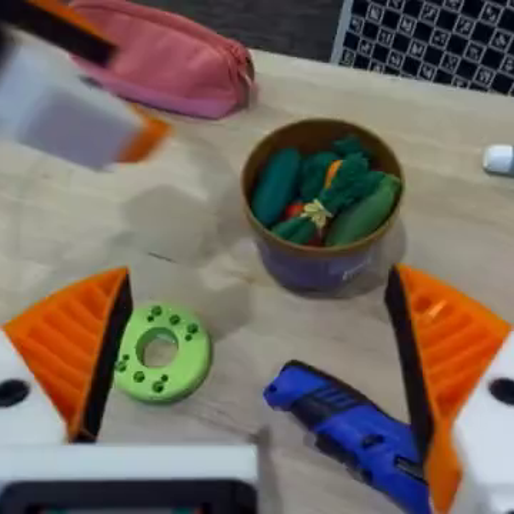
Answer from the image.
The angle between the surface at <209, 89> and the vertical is 14°.
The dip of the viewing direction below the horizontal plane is 60°.
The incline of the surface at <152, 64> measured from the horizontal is 58°.
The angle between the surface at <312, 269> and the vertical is 5°.
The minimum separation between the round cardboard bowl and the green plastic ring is 7.3 centimetres.
